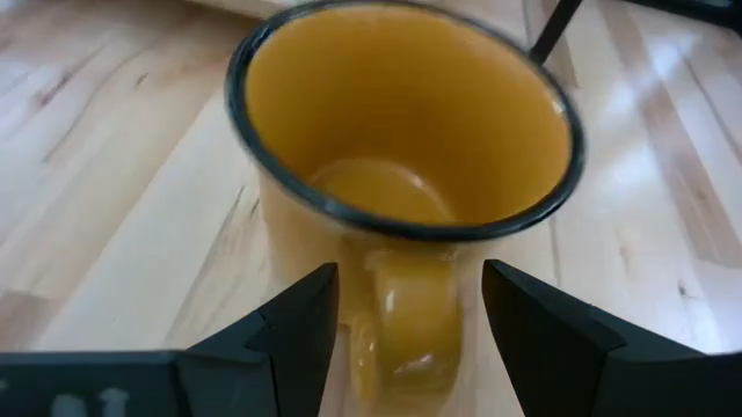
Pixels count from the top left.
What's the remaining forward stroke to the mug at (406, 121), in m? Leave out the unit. 0.083
